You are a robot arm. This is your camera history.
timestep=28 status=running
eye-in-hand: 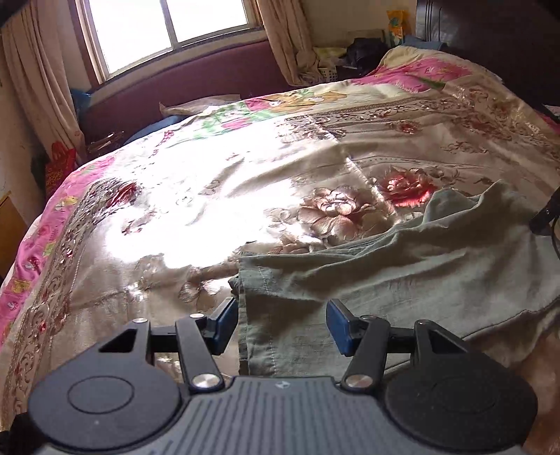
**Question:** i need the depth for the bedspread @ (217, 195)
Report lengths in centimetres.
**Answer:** 42.5

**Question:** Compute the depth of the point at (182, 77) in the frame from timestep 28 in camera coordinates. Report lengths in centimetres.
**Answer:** 155.3

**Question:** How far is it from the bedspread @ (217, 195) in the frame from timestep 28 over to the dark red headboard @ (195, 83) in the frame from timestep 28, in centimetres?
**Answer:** 169.0

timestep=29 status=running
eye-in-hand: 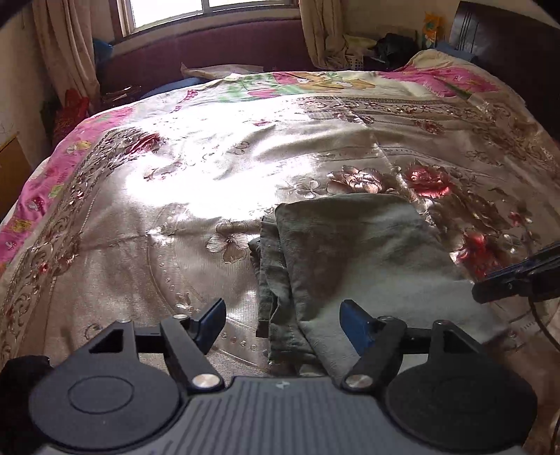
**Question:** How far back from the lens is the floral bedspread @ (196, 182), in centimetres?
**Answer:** 37.0

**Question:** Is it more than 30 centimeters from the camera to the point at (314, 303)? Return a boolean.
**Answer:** False

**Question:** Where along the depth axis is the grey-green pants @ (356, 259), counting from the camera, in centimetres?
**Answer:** 23.6

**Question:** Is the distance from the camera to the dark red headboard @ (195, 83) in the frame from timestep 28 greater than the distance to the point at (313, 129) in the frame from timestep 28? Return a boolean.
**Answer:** True

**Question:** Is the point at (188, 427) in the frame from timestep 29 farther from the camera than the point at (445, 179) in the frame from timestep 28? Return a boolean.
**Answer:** False

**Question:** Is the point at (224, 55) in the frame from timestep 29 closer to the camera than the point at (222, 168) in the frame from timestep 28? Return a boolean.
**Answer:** False

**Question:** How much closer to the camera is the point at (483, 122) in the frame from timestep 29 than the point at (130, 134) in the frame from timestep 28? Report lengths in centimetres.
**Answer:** 99.5

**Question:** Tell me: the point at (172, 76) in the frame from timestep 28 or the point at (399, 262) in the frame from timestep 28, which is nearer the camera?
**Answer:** point at (399, 262) in the frame from timestep 28

